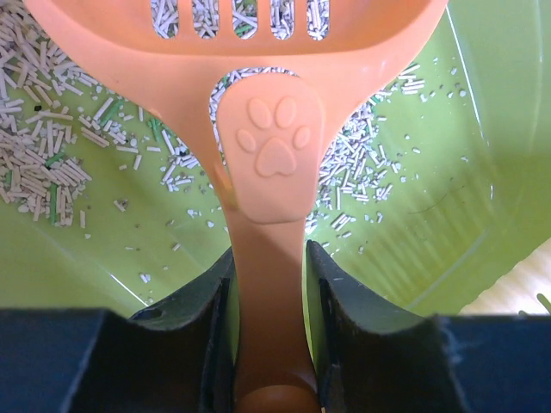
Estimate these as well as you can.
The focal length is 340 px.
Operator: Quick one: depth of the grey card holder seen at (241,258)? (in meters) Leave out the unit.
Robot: Grey card holder not visible.
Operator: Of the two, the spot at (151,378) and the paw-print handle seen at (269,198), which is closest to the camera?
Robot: spot at (151,378)
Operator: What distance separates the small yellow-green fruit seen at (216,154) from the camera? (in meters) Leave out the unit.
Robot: Not in view.
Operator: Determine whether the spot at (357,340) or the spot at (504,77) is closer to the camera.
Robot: spot at (357,340)
